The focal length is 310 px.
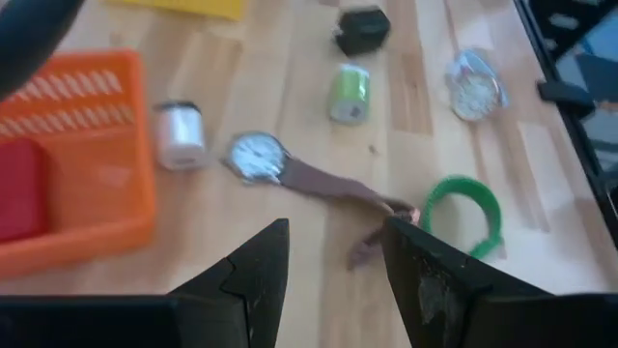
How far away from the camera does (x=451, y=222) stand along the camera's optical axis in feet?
0.756

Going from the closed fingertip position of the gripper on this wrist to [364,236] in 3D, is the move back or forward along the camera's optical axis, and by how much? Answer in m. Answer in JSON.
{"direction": "forward", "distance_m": 0.104}

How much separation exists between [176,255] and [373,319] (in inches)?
4.91

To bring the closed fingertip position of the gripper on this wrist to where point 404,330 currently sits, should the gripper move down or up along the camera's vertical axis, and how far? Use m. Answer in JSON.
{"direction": "down", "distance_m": 0.074}

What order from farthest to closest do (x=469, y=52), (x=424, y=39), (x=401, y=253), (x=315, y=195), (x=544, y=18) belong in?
(x=544, y=18), (x=424, y=39), (x=469, y=52), (x=315, y=195), (x=401, y=253)

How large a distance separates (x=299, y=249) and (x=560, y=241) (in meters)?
0.203

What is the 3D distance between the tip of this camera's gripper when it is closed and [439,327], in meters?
0.046

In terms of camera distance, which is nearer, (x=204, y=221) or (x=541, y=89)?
(x=204, y=221)

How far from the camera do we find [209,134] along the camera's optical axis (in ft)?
0.759

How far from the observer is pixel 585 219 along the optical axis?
25.2cm

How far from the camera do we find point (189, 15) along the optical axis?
0.290 metres

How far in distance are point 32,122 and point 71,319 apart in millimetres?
222

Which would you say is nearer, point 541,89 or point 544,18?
point 541,89

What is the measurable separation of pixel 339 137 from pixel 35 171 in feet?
0.650

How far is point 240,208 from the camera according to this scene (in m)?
0.208

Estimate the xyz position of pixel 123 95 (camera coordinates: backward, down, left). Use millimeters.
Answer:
(-196, -52, 119)

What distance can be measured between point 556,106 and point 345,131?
9.28 inches

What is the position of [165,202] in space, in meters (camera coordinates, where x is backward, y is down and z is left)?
(-0.202, 0.016, 0.094)

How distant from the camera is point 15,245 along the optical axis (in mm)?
128

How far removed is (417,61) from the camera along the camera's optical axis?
0.315m

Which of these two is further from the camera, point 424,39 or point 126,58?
point 424,39

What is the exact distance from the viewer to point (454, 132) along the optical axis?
27.5cm

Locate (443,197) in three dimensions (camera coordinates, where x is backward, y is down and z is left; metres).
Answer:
(-0.239, 0.016, -0.102)

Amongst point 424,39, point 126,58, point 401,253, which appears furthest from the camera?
point 424,39

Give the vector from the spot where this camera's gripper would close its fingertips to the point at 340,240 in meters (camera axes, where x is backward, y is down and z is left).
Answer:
(-0.100, 0.023, -0.009)

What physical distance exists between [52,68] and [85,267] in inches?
4.47

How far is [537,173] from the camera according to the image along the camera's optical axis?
0.268 metres
